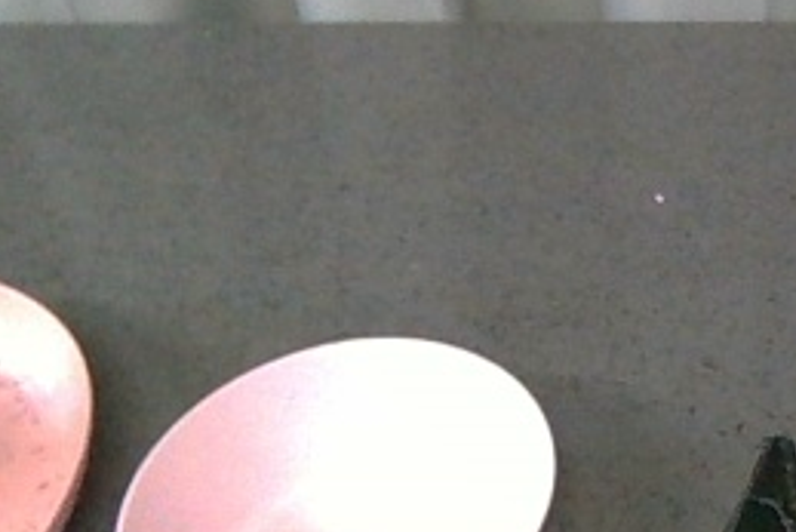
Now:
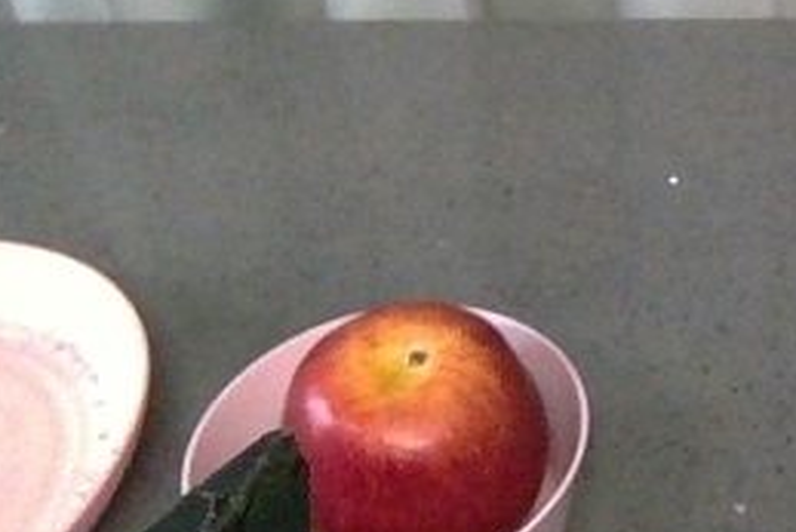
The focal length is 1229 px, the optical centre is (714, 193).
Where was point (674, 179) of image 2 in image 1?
[660, 197]
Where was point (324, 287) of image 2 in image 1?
[286, 316]
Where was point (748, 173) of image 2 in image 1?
[738, 192]
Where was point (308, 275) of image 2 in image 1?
[271, 303]
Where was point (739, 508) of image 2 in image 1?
out of view
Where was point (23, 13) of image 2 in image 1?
out of view
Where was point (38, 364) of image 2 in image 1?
out of view
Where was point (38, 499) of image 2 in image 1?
out of view
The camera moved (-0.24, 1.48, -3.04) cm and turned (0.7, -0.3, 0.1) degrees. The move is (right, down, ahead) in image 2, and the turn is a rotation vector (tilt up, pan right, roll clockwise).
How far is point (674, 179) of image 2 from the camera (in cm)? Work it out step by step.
Same point in image 1: (660, 197)
Lens distortion: small
Without the rotation = (660, 197) rotated by (-0.7, 0.3, -0.1) degrees = (666, 212)
Disparity in y = 212 - 179 = 33 px
Pixels from centre = 212 - 193 = 19 px
Depth = (focal length * move down - pixels from centre * move ahead) / disparity = (1229 * 1.48 - 19 * (-3.04)) / 33 = (1818.92 - (-57.76)) / 33 = 1876.68 / 33 = 56.9 cm
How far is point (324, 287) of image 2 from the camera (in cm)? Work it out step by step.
Same point in image 1: (286, 316)
Lens distortion: small
Without the rotation = (286, 316) rotated by (-0.7, 0.3, -0.1) degrees = (293, 332)
Disparity in y = 332 - 287 = 45 px
Pixels from centre = 332 - 193 = 139 px
Depth = (focal length * move down - pixels from centre * move ahead) / disparity = (1229 * 1.48 - 139 * (-3.04)) / 45 = (1818.92 - (-422.56)) / 45 = 2241.48 / 45 = 49.8 cm
